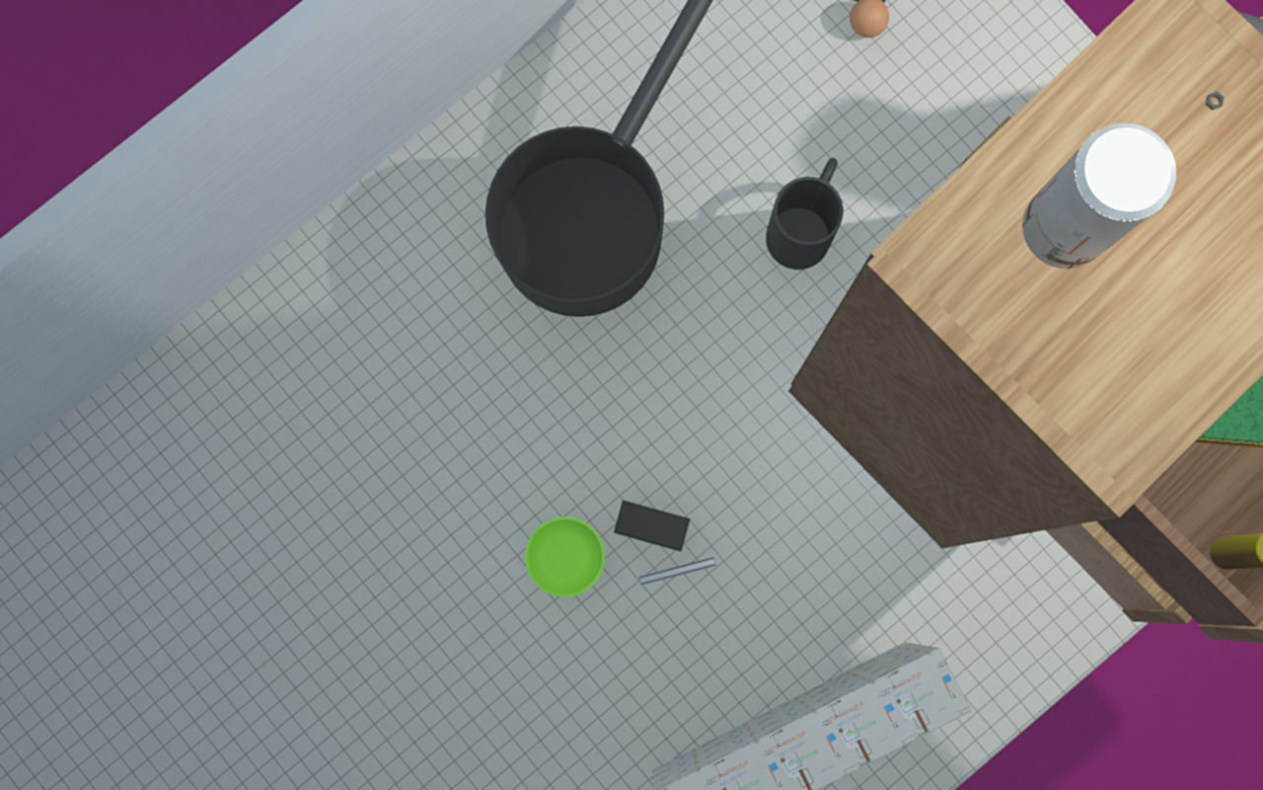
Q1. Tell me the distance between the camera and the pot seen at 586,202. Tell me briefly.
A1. Looks like 160 centimetres.

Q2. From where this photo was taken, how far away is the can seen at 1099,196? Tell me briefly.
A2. I'd estimate 84 centimetres.

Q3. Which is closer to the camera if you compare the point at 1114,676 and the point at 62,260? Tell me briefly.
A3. The point at 62,260.

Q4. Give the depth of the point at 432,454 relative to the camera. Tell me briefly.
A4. It's 157 centimetres away.

